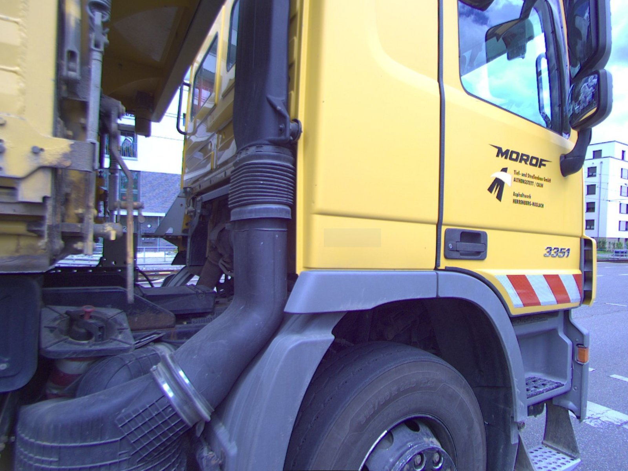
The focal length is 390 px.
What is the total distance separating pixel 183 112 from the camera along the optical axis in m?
2.95

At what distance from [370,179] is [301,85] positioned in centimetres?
49

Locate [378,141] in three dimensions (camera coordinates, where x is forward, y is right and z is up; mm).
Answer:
(1532, 259, 361)

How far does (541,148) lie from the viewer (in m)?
1.74

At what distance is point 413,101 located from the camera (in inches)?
47.8

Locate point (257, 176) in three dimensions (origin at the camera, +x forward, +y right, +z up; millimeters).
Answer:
(1300, -189, 188)

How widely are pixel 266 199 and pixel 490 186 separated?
0.91m

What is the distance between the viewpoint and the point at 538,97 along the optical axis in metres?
1.61

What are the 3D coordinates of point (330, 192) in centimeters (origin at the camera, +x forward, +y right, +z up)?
(149, 6, 16)

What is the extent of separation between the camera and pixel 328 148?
59.8 inches

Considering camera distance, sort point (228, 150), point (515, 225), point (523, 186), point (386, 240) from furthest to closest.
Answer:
point (523, 186) → point (515, 225) → point (386, 240) → point (228, 150)

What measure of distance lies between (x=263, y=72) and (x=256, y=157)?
0.97 ft

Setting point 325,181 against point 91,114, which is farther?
point 91,114

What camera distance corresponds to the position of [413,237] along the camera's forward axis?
4.09 ft

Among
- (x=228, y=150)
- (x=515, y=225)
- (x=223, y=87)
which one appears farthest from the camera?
(x=515, y=225)

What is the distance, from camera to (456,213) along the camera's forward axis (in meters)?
1.30

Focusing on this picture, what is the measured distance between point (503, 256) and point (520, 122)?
0.63 meters

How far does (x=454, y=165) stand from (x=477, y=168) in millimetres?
266

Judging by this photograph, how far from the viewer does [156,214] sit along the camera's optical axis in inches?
114

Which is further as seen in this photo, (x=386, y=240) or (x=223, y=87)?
(x=386, y=240)

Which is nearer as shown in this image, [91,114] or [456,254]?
[456,254]

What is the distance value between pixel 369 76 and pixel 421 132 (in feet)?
0.79

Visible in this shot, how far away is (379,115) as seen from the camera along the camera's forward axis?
1.53 meters
